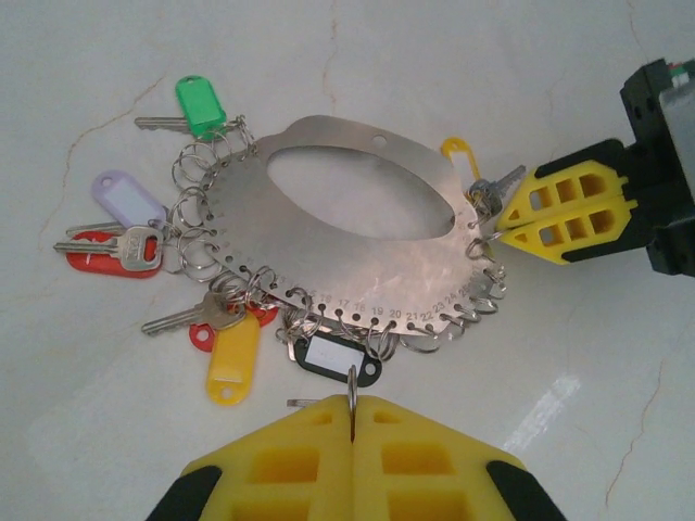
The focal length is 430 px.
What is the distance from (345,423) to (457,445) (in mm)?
20

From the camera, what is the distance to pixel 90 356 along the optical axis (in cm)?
20.6

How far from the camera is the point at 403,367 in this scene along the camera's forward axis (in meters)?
0.231

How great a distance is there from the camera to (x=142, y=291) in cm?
22.0

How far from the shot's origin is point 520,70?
0.313 metres

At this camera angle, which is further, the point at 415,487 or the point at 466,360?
the point at 466,360

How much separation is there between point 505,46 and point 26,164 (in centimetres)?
32.5

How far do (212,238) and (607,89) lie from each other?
1.018ft

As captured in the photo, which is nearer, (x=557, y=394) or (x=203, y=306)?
(x=203, y=306)

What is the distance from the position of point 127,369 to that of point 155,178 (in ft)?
0.344

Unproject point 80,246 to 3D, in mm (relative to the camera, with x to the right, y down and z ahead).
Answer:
(-136, -7, 215)

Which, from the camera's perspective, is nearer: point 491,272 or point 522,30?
point 491,272

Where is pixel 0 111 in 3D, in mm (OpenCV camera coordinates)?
(-194, -83, 237)

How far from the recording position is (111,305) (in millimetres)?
215

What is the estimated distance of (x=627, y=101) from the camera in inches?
7.87

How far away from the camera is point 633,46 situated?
343 mm

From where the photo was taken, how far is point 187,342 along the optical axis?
21.6cm
